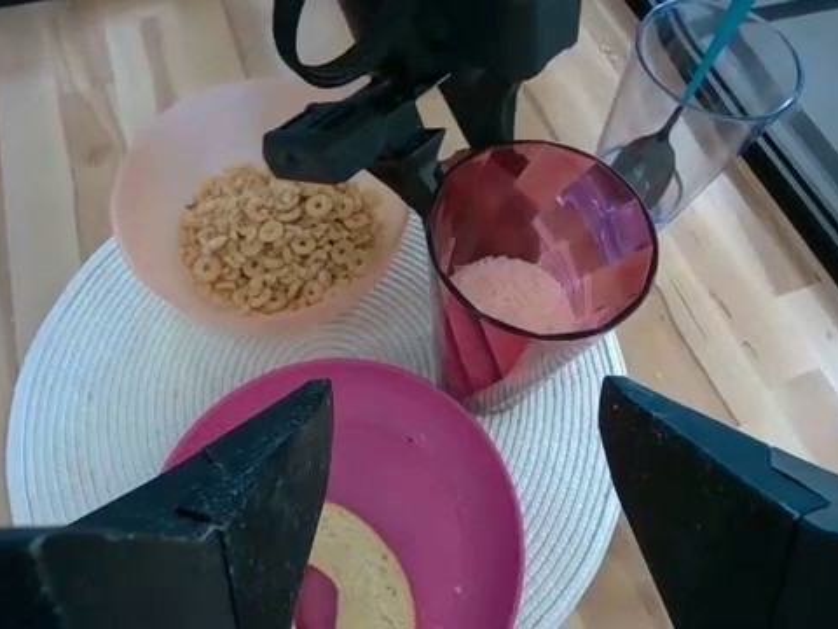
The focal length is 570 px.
Suppose the image is cut down the middle and the two halves trade places. Would the spoon @ column 645, row 159 then sit in the right-hand half?
A) yes
B) no
B

If this image is rotated 90 degrees counterclockwise, would the spoon @ column 645, row 159 end up below or above the gripper?
A) below
B) above
B

